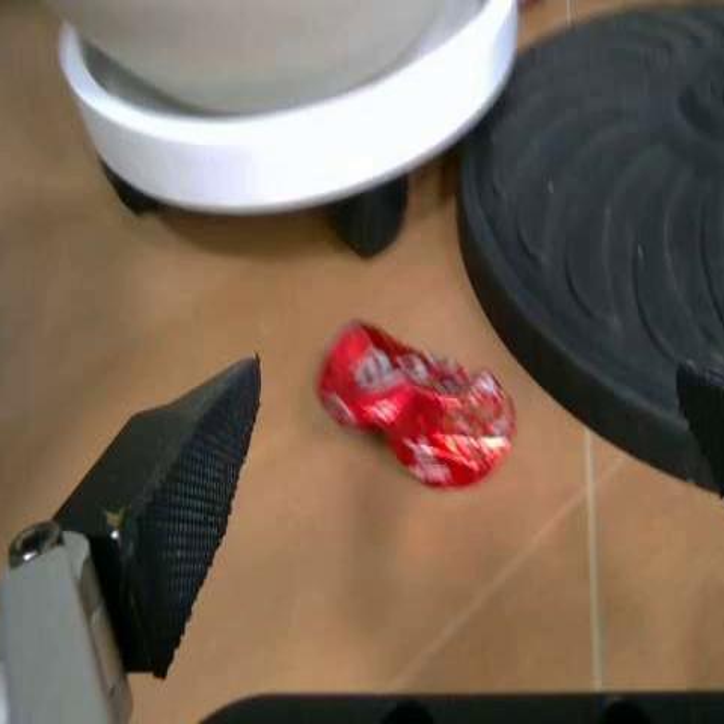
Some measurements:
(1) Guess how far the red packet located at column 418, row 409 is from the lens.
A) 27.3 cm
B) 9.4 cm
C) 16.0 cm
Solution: A)
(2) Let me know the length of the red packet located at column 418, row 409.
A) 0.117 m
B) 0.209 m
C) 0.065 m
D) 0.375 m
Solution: A)
